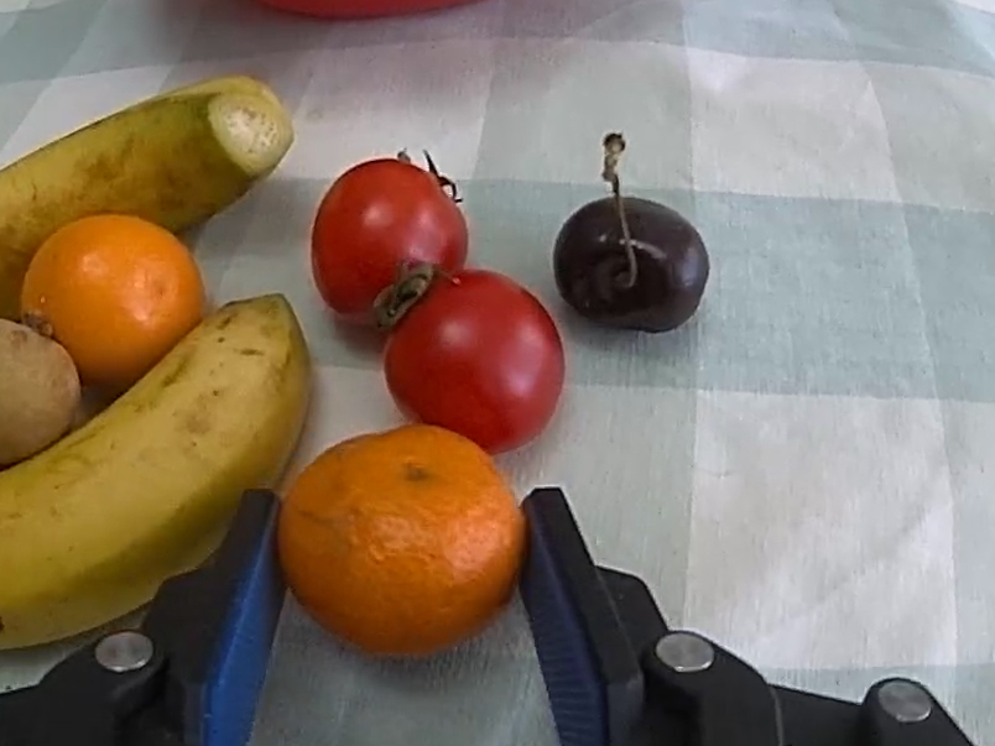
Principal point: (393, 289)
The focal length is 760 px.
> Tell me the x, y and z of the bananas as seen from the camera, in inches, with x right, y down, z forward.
(-2.2, 1.3, 4.4)
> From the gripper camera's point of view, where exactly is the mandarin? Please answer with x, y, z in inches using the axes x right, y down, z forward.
(0.0, 1.2, 3.9)
